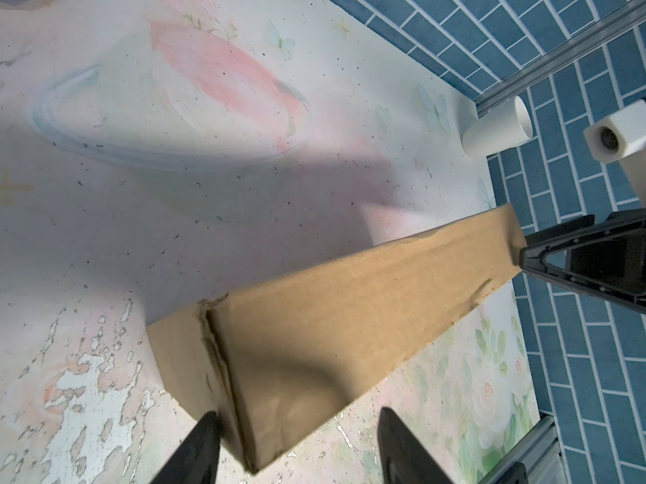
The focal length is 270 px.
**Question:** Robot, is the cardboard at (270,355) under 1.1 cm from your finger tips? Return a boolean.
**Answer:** false

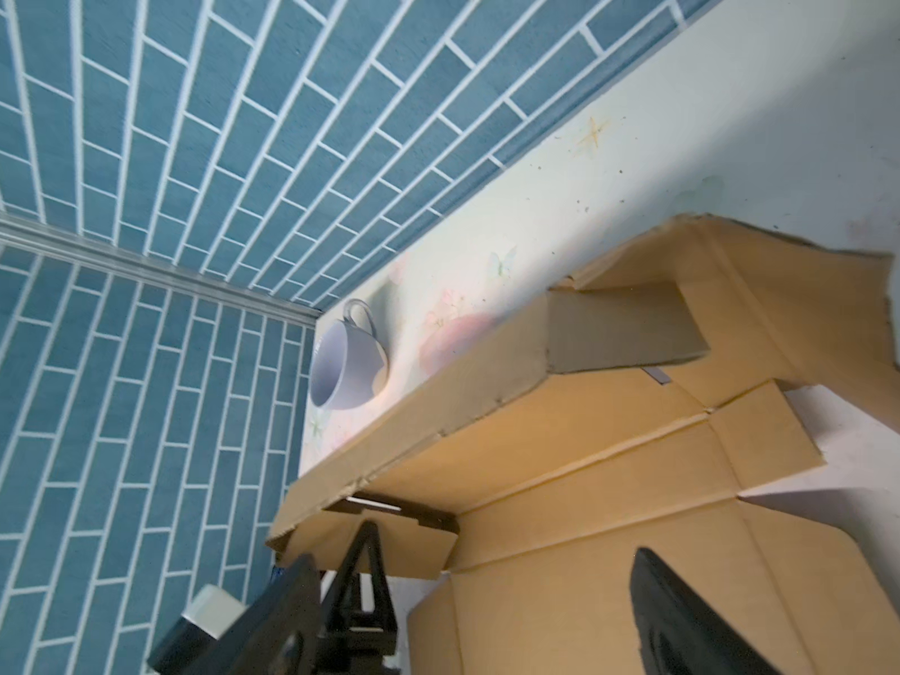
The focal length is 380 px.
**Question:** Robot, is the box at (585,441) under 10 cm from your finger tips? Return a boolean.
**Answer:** false

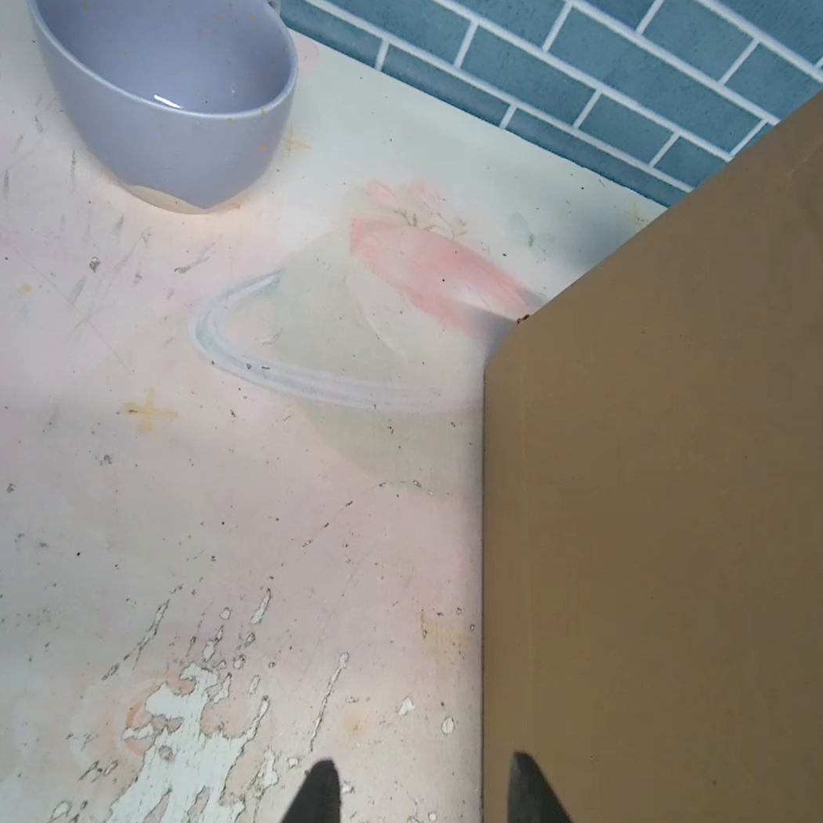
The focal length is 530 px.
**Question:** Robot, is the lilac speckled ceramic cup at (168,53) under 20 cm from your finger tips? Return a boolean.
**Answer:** false

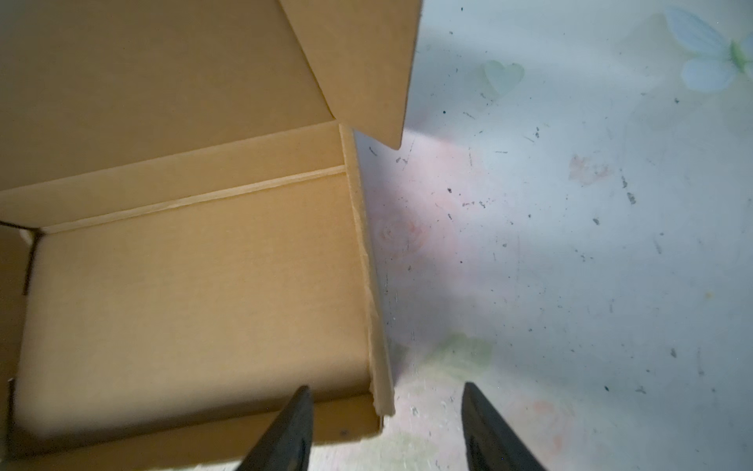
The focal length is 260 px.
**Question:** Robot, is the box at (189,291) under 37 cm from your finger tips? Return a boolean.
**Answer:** true

